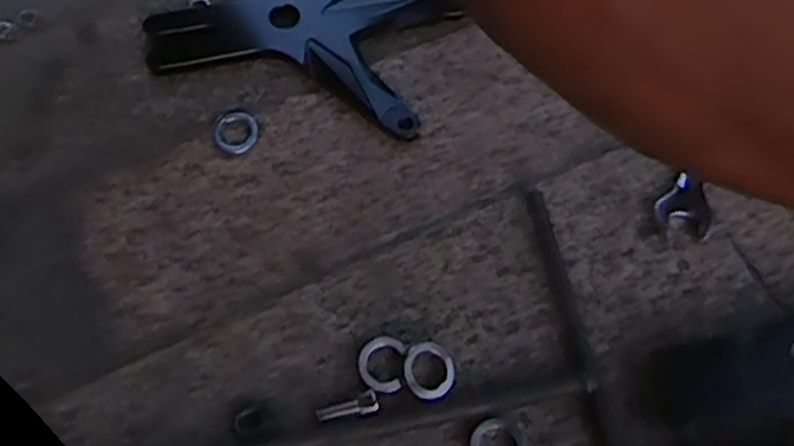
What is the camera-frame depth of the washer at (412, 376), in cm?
33.3
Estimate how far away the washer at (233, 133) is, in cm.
39.5
